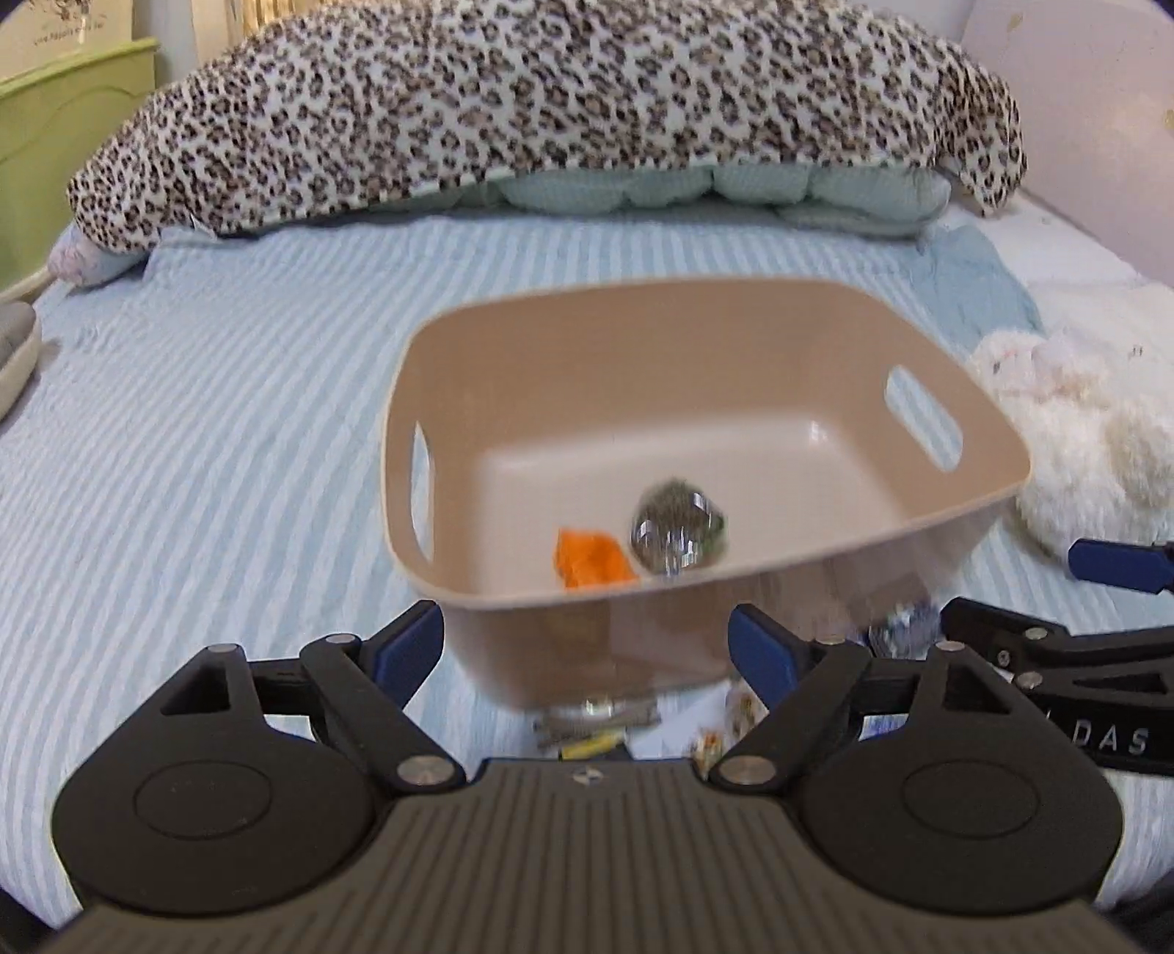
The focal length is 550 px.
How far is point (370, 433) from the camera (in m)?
0.36
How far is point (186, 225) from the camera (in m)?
0.59
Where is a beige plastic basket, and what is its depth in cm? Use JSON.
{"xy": [734, 344], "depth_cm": 33.8}
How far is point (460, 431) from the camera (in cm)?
32.5
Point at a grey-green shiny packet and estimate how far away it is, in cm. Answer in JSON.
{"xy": [678, 531], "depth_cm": 28.8}
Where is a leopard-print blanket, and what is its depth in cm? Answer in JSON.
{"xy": [543, 96], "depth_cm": 53.2}
